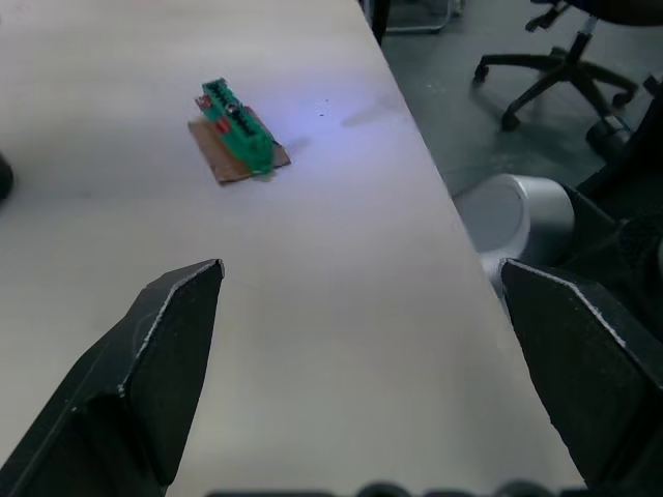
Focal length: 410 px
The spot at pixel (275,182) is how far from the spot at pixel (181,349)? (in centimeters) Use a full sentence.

The straight-line distance between the spot at pixel (181,349) and the spot at pixel (275,182) is 9.1 centimetres.

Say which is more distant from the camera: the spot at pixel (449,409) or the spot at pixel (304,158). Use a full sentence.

Measured from the camera, the farther of the spot at pixel (449,409) and the spot at pixel (304,158) is the spot at pixel (304,158).

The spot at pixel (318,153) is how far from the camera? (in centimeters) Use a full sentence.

From the lens, the spot at pixel (318,153) is about 16.7 centimetres away.

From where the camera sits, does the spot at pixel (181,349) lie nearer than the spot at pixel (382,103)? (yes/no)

yes

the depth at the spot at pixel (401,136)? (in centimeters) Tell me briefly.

The depth of the spot at pixel (401,136) is 17.7 centimetres.

